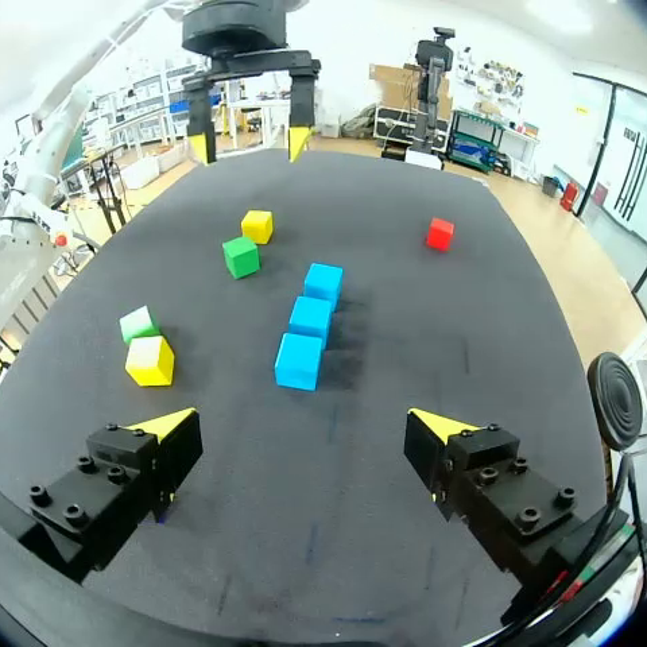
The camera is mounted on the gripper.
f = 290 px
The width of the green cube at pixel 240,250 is 1.4 inches.
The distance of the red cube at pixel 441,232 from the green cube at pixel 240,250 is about 9.7 inches.
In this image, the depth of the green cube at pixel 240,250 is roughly 11.1 inches.
